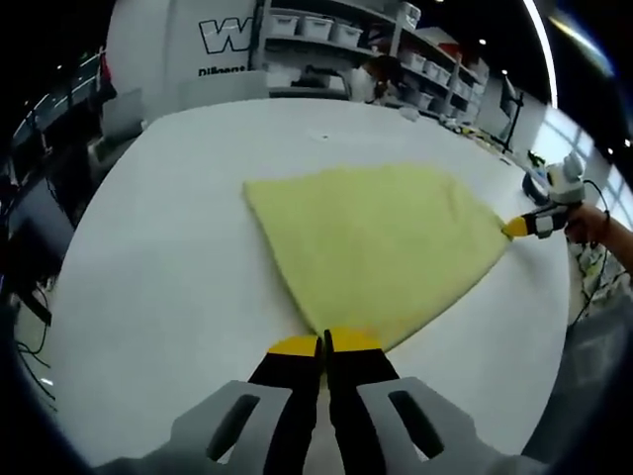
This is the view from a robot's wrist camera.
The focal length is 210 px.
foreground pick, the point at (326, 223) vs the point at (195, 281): point at (195, 281)
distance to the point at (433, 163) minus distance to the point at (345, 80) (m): -0.93
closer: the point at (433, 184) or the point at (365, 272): point at (365, 272)
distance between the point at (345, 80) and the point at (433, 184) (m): 1.59
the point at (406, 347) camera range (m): 0.13
